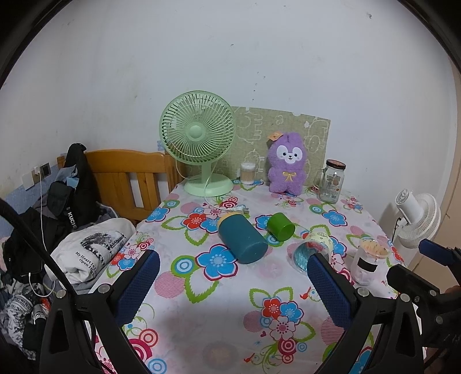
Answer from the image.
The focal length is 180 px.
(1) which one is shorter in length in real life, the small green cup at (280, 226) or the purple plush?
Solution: small green cup
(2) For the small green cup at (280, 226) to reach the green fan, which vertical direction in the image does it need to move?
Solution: up
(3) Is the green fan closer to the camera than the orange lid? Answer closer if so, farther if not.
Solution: farther
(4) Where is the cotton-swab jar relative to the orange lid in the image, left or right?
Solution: left
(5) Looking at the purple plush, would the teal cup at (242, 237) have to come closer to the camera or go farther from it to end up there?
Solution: farther
